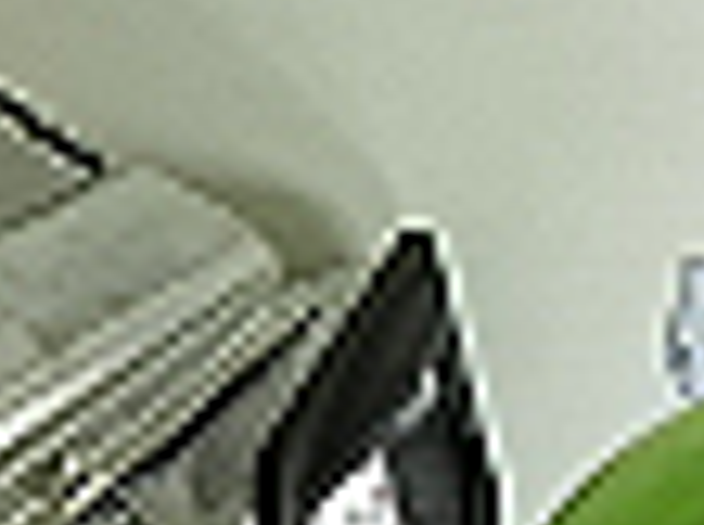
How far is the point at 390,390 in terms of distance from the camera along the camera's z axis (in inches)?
37.36

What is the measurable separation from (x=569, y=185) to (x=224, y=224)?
658 millimetres

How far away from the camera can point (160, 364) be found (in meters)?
0.592

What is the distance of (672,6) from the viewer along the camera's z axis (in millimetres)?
1247

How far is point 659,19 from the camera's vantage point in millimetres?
1252

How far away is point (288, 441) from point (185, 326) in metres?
0.237

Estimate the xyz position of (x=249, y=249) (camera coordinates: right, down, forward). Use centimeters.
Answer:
(-6.5, -0.8, 73.2)

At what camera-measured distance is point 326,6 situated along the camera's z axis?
53.65 inches

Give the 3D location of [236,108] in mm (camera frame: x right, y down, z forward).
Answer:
(-142, -186, 1423)

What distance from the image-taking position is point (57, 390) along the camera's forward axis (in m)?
0.506

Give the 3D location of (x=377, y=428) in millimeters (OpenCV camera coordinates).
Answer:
(19, 130, 900)

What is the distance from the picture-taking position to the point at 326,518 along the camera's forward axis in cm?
82.8

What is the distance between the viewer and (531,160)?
52.02 inches

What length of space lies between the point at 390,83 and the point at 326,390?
0.548 m

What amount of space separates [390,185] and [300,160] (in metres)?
0.116

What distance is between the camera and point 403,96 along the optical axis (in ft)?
4.441
